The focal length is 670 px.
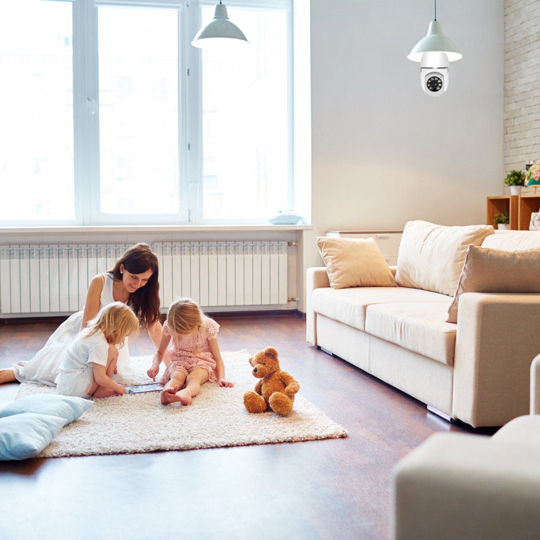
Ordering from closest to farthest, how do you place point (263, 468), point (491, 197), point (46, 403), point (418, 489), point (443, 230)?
point (418, 489), point (263, 468), point (46, 403), point (443, 230), point (491, 197)

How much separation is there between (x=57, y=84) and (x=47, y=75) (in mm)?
110

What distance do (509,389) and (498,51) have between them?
14.3ft

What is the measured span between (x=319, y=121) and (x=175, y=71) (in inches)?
53.3

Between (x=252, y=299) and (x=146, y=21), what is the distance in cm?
259

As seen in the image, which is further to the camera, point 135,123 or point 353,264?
point 135,123

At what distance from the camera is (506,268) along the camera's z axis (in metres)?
2.63

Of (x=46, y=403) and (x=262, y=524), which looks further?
(x=46, y=403)

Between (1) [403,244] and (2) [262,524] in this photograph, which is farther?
(1) [403,244]

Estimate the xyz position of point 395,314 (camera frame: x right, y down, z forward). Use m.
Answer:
(0.61, 0.22, 3.22)

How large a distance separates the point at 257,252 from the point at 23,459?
370 centimetres

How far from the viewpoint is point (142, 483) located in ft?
6.90

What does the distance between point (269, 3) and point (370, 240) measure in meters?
2.73

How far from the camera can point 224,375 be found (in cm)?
334

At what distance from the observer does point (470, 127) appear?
600 cm

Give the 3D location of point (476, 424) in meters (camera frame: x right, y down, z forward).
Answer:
(0.80, 0.60, 2.59)

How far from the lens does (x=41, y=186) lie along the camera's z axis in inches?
222

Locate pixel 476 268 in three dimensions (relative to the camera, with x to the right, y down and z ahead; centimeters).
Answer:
(82, -1, 265)

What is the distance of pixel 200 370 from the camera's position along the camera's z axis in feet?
10.8

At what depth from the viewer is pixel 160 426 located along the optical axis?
266 cm

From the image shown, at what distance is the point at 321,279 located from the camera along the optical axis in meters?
4.46

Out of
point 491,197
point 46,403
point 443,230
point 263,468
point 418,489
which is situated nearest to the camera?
point 418,489

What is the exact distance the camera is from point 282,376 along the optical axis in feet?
9.45
